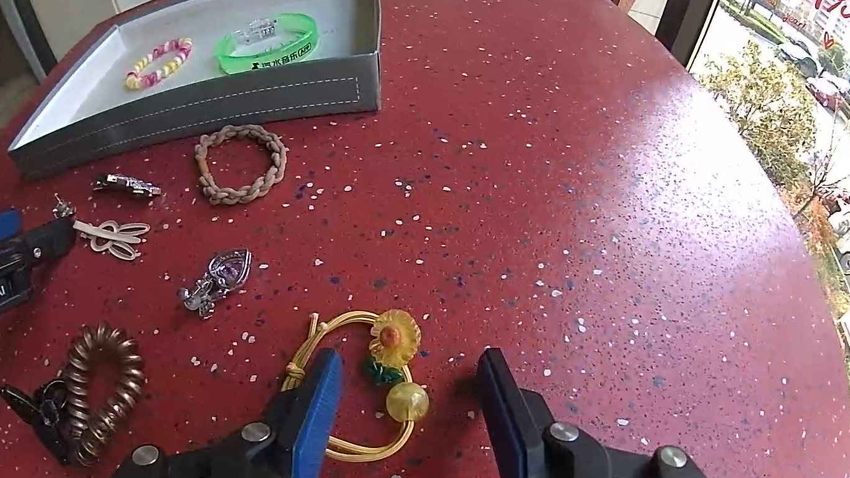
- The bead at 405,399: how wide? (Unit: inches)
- 0.5 in
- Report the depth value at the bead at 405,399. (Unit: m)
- 0.112 m
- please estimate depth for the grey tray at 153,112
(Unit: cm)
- 17.1 cm
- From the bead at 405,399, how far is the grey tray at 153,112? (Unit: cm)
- 20.1 cm
